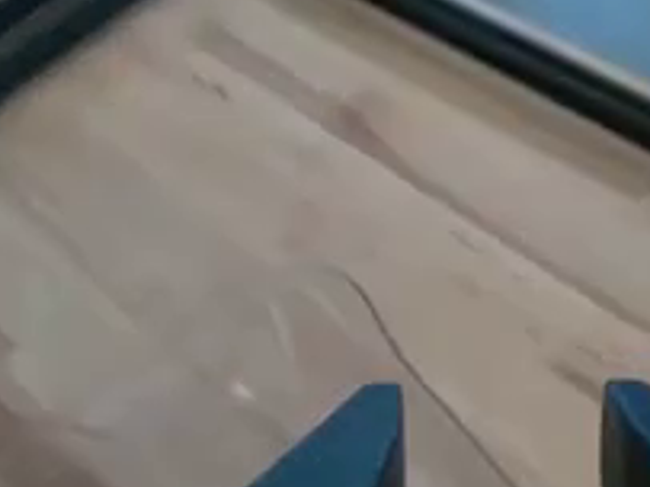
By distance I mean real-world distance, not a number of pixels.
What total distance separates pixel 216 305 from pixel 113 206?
104 millimetres

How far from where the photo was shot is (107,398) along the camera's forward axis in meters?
0.542

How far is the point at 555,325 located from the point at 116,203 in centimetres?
27.1

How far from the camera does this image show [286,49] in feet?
2.225

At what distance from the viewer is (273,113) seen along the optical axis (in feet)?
2.116

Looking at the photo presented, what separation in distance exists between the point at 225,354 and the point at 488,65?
24.1cm

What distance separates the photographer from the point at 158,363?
0.549 metres

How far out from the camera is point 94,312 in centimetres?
57.9

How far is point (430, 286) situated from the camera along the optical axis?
1.777 ft

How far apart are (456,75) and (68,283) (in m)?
0.258

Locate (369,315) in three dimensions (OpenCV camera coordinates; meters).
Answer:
(0.025, 0.038, 0.539)

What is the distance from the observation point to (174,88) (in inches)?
26.72

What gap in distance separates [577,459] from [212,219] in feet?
0.825

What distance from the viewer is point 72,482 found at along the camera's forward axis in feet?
1.697

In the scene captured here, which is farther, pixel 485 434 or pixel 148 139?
pixel 148 139

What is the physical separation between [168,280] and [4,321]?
0.093m

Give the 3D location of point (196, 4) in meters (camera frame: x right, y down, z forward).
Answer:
(-0.086, -0.164, 0.725)

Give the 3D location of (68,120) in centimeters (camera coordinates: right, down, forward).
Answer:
(-16.2, -7.9, 68.0)

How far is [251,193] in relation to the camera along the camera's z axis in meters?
0.608
